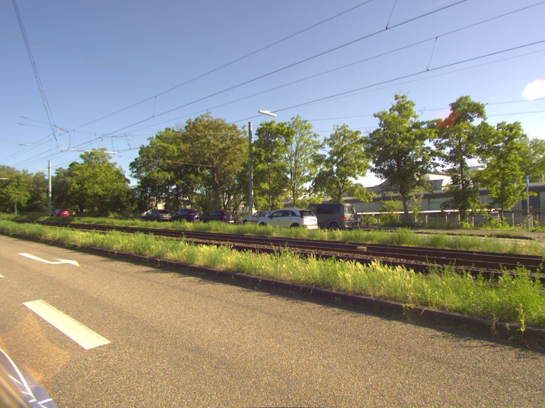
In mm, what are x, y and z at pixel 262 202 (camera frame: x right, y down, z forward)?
(-1434, -192, 48799)

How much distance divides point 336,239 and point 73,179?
7697 cm

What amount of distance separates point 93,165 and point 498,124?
64.5 meters

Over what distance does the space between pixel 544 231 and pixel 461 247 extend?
13.3m

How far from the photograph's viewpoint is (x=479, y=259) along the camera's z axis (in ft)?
31.9

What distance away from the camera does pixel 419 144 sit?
2254cm

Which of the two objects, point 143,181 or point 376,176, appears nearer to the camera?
point 376,176

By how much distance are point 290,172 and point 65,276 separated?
112ft

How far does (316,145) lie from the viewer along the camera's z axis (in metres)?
35.9

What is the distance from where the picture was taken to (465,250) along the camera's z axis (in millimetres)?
10723

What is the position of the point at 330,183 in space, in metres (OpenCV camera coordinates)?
(5.76, -1.96, 33.13)

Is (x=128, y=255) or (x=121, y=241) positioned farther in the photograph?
(x=121, y=241)

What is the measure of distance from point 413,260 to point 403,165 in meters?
17.9

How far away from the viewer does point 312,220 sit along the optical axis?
19.3m

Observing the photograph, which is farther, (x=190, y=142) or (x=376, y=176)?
(x=190, y=142)

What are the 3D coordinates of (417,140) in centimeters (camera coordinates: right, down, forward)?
(1056, -452, 2428)

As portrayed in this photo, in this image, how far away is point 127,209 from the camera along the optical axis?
63540 millimetres

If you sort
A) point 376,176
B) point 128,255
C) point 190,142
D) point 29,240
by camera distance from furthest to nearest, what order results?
point 190,142
point 376,176
point 29,240
point 128,255

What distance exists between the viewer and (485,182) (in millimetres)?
25084

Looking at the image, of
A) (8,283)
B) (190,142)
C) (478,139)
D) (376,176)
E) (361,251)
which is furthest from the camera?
(190,142)

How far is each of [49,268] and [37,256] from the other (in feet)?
9.99

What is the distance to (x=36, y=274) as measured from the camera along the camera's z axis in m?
8.14

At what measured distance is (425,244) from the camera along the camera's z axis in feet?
39.4
